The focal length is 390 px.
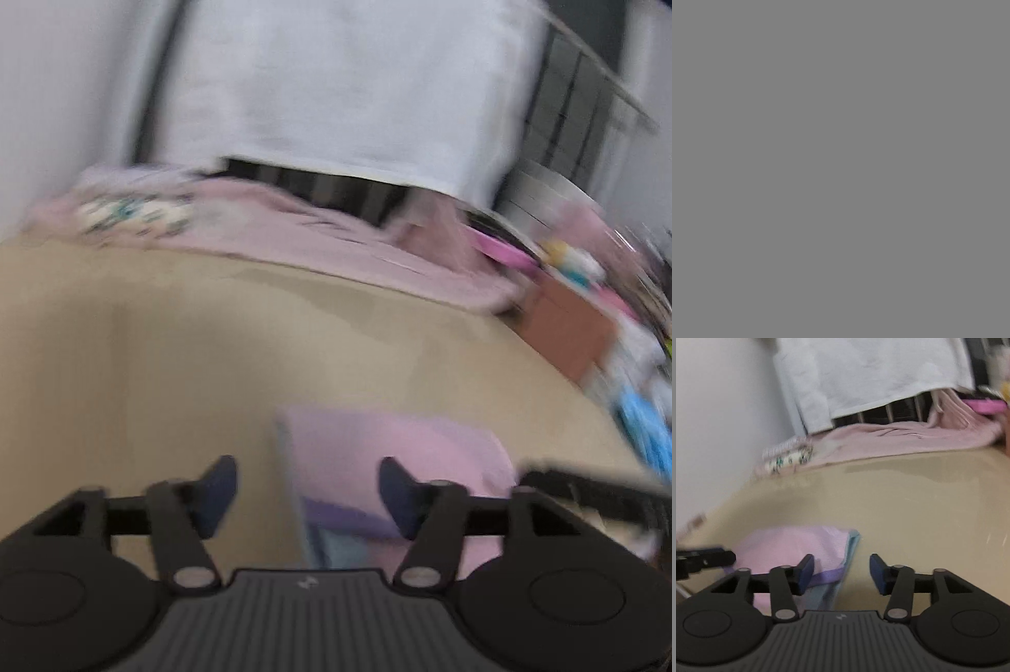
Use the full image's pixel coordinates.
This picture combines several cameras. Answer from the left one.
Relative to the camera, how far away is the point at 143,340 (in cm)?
27.9

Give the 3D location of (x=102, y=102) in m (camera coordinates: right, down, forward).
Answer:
(-0.488, -0.527, 0.607)

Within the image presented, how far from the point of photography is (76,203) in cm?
42.0

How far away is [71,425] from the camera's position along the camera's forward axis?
7.03 inches

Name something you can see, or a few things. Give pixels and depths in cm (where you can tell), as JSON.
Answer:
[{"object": "pink blanket", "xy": [335, 242]}, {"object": "small pink garment", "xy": [360, 457]}, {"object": "patterned folded cloth", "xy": [128, 212], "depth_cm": 44.5}, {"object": "brown box", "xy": [568, 331], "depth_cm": 58.2}]

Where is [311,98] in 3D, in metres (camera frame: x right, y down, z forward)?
(-0.041, -0.499, 0.688)

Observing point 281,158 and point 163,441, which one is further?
point 281,158

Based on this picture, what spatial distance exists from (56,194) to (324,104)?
1.819 ft

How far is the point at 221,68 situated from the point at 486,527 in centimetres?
80.4

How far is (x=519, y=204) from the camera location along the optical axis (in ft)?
2.95

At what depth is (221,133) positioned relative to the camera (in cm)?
66.1

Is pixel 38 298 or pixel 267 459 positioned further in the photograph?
pixel 38 298

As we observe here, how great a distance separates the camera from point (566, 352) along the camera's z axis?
0.58 m

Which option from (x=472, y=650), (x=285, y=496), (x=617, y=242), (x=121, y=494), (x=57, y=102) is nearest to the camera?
(x=472, y=650)

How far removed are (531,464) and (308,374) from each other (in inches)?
8.60

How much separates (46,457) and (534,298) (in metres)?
0.75

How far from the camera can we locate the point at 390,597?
51mm

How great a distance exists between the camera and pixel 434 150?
0.77 meters
